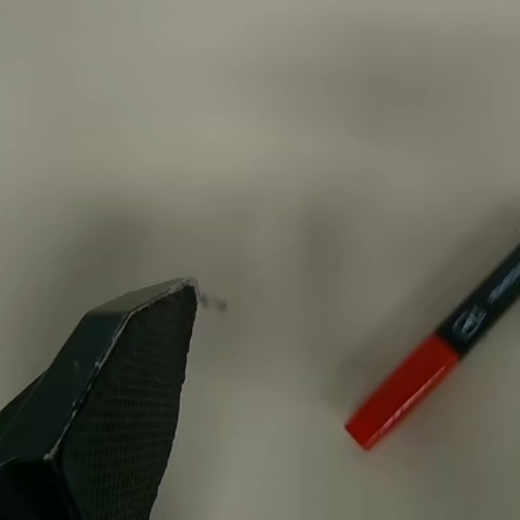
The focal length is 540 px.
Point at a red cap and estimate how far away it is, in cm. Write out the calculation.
Position in the image: (432, 360)
Opposite edges: (355, 438), (448, 345)
Apparent size = sqrt((448 - 355)^2 + (438 - 345)^2) = 132 px
Physical size ≈ 3.4 cm
Distance = focal length * physical size / apparent size = 540 * 3.4 / 132 = 13.9 cm
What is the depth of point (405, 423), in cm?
13.8
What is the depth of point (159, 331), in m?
0.083
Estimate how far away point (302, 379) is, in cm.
14.7
